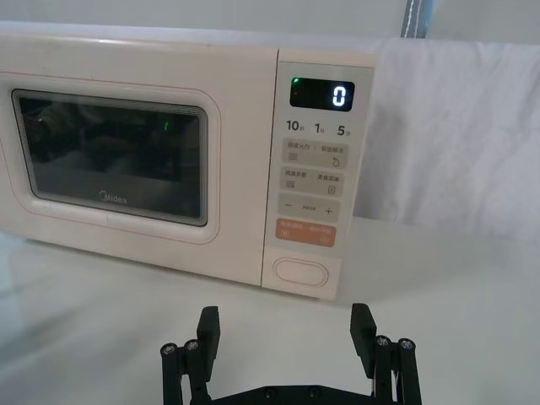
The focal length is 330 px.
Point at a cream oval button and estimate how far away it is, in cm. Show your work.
Location: (293, 270)
Edge pixels: (273, 267), (327, 276)
Size in pixels = sqrt((327 - 273)**2 + (276 - 267)**2) = 55 px
Physical size ~ 5.6 cm
Distance = focal length * physical size / size in pixels = 330 * 5.6 / 55 = 33.6 cm
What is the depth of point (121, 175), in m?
0.35
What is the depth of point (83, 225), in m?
0.39
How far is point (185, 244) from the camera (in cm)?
36.2
